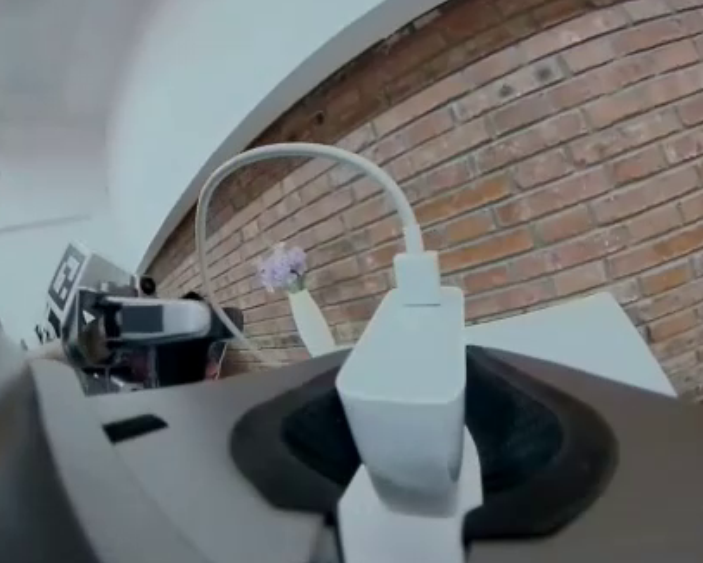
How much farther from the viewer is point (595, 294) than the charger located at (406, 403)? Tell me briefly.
It's 31.1 cm farther away.
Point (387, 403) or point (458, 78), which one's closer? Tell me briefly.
Should be point (387, 403).
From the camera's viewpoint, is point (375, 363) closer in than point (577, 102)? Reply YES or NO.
YES
